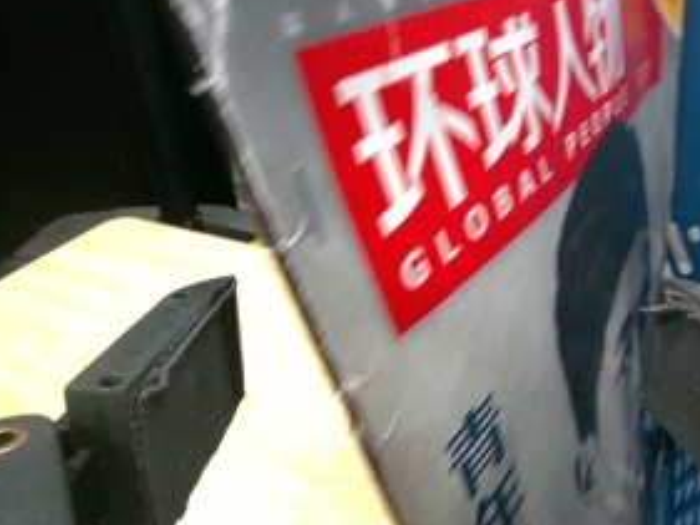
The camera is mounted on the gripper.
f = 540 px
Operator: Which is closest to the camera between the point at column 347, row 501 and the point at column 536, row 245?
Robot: The point at column 536, row 245.
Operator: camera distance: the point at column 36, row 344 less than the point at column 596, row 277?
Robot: Nope.
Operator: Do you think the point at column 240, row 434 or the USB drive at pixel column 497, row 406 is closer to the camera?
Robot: Not in the image.
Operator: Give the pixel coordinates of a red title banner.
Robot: column 469, row 160
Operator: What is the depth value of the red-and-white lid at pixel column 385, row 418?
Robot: Can't see any red-and-white lid.
